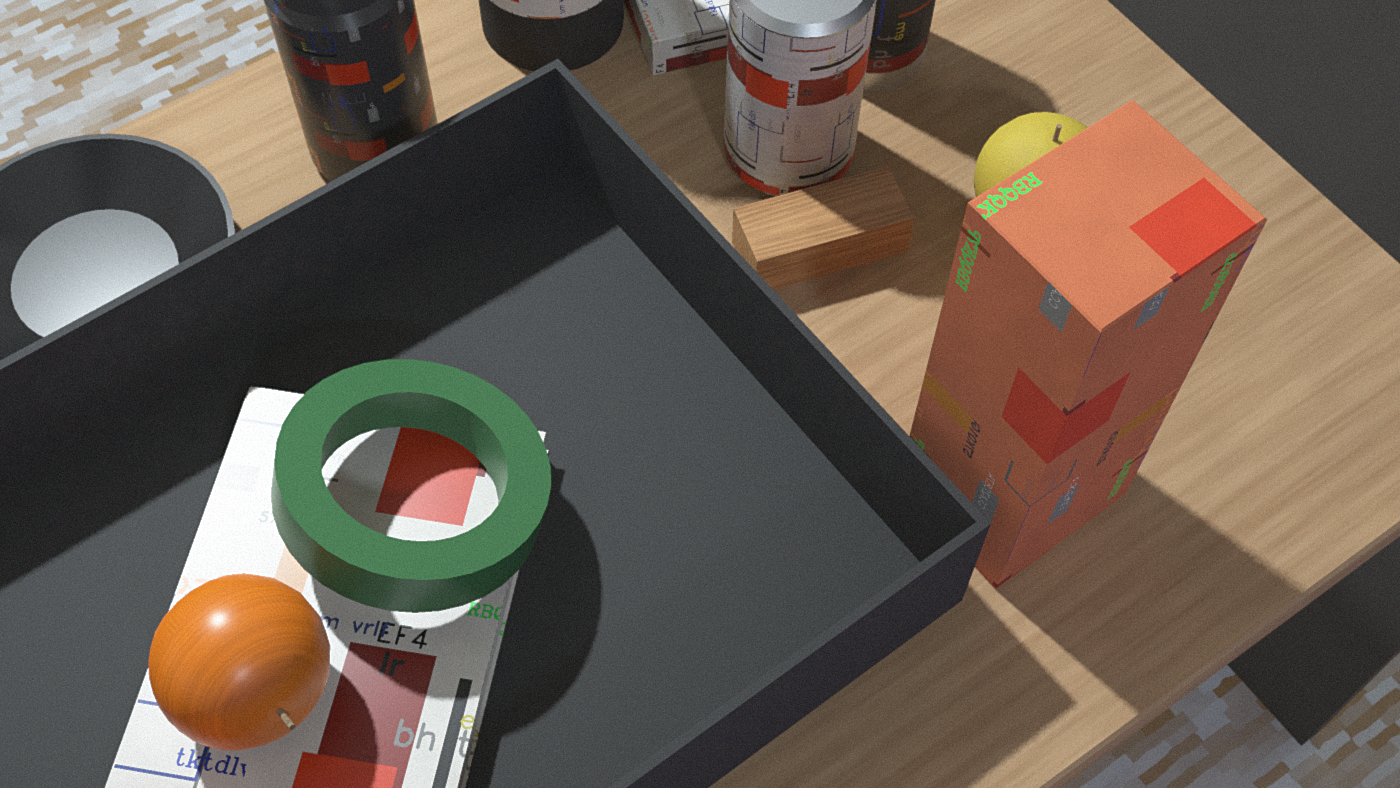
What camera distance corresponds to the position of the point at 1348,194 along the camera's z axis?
40.63 inches

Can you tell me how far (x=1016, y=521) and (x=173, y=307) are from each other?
1.219 ft

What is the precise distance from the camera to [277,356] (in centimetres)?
76.3

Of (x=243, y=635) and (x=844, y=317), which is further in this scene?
(x=844, y=317)

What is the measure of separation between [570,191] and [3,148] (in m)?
1.156

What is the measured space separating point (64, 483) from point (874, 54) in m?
0.438

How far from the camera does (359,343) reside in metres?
0.767

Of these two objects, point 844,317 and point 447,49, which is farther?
point 447,49

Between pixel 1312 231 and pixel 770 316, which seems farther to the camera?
pixel 1312 231

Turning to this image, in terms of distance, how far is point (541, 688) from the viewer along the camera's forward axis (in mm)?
682

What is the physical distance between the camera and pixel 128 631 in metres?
0.692

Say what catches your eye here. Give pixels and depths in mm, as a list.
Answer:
- box (1075, 327): 545 mm

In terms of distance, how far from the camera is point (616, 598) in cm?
70.3

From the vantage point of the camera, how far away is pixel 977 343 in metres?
0.607

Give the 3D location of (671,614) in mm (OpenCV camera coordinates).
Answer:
(-12, 94, 699)

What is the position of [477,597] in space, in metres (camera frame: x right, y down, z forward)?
(-0.090, 0.082, 0.663)

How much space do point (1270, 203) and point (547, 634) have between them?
42.1 cm

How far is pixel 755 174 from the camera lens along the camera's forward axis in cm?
80.5
